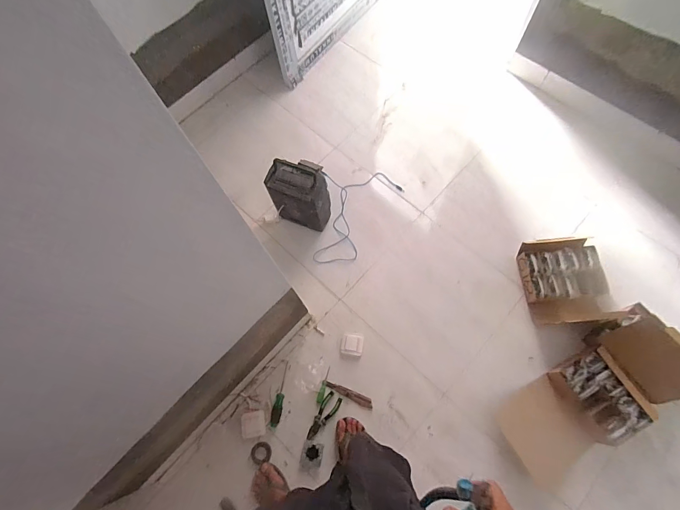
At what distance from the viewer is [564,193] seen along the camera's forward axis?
1416mm

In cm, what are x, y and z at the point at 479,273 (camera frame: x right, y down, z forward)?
(53.5, 7.0, 133.4)

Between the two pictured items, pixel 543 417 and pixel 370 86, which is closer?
pixel 543 417

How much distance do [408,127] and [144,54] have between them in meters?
1.127

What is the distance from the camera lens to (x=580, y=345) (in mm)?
1181

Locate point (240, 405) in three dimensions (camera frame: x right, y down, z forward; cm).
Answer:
(-34.5, 52.1, 120.2)

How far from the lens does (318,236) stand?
139.6 centimetres

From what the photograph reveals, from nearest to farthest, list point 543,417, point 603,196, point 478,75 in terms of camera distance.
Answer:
point 543,417 < point 603,196 < point 478,75

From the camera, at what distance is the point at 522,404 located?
3.929 ft

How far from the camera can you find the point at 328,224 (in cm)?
140.5

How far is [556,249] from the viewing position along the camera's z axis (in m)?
1.255

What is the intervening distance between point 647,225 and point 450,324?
0.824 m

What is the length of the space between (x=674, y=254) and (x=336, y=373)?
4.170 ft

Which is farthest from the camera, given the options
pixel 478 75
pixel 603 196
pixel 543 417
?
pixel 478 75

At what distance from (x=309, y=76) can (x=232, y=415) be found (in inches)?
60.46

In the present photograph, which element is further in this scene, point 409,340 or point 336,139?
point 336,139

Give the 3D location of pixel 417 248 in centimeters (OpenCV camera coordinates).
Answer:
(30.5, -2.6, 137.2)

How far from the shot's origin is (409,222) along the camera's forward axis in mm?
1404

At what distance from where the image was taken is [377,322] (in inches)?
50.90

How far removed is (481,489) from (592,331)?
0.990 metres

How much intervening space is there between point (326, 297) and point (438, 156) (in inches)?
31.24

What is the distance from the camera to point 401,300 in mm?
1312
